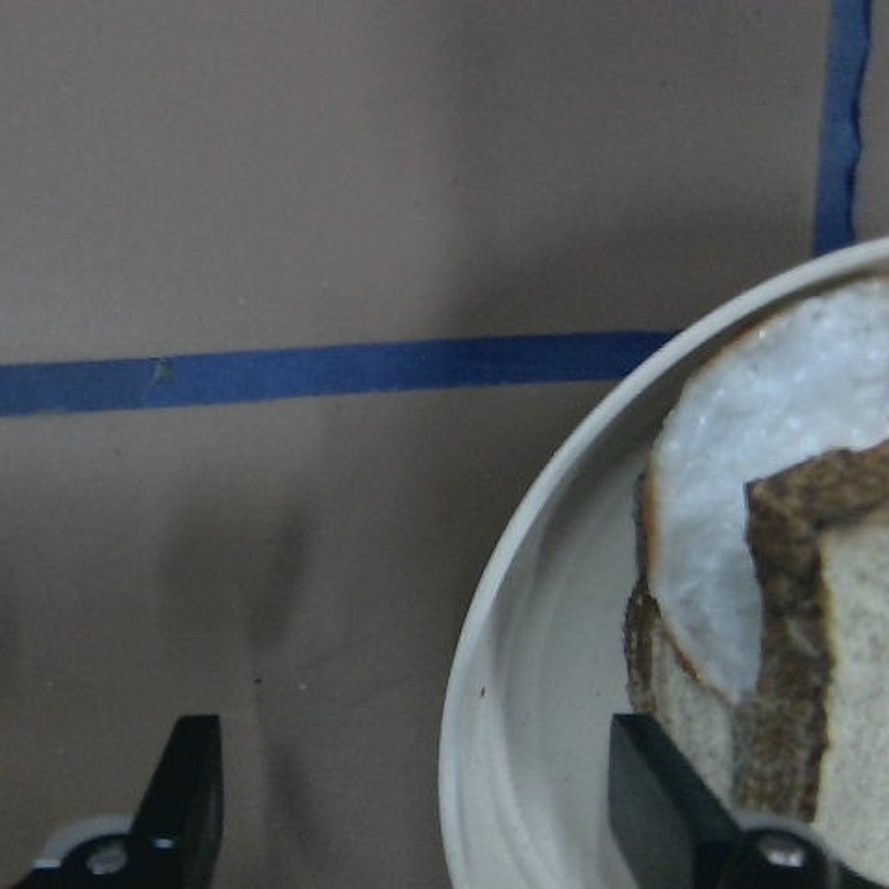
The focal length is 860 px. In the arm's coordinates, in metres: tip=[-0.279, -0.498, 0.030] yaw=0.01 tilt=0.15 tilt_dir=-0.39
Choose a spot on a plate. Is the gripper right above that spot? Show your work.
Plate: at (538, 675)
Spot straight below the gripper: (383, 687)
Offset right in the image: about 0.031 m
Offset up in the image: about 0.005 m
Image right, in the arm's axes = (cos(yaw), sin(yaw)) = (cos(0.01), sin(0.01)) = (1.000, 0.010)
Image up, in the arm's axes = (-sin(yaw), cos(yaw)) = (-0.010, 1.000)
Move = offset right * image right + offset up * image up = 0.031 * (1.000, 0.010) + 0.005 * (-0.010, 1.000) = (0.031, 0.005) m
New position = tip + move = (-0.279, -0.498) + (0.031, 0.005) = (-0.248, -0.493) m
Length of the move = sqrt(0.031^2 + 0.005^2) = 0.031 m
Lined up (within 0.02 m)? 0.031 >= 0.02, so no
